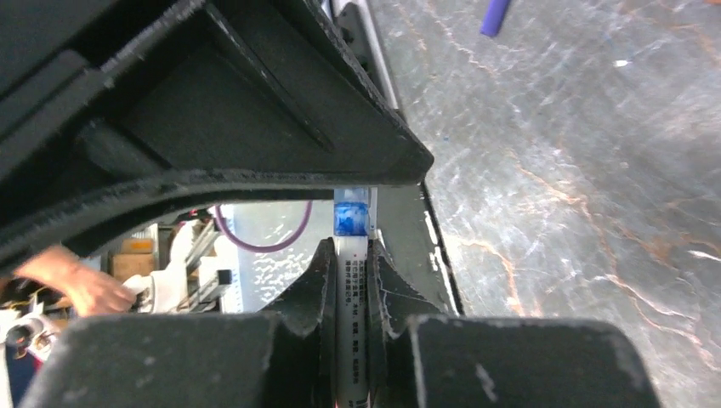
Question: What's the as-the-crow-flies distance from the surface at <457, 35> to the surface at <59, 236>? In centimetres, please. Answer in JSON.
Answer: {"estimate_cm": 30.5}

Question: Of the surface at <570, 229> and the surface at <381, 195>, which is a longer way from the camera? Answer in JSON.
Answer: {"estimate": "surface at <381, 195>"}

Question: Is the surface at <57, 179> at a shallower depth than the surface at <414, 207>? Answer in JSON.
Answer: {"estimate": true}

